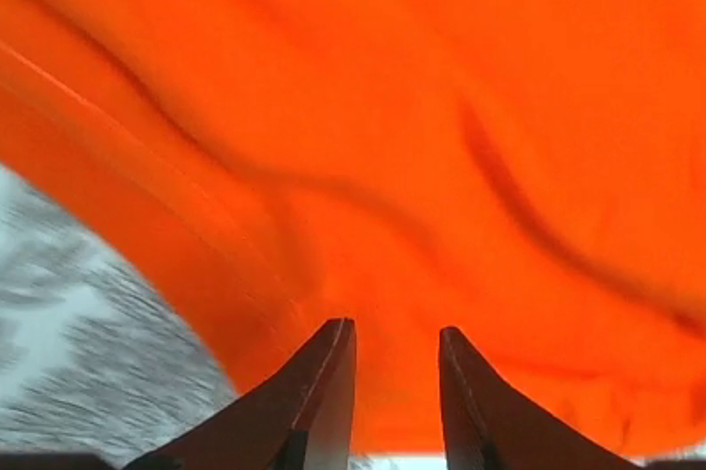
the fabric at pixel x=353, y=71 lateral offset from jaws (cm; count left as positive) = 1.0
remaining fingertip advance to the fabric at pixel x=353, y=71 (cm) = 6.1
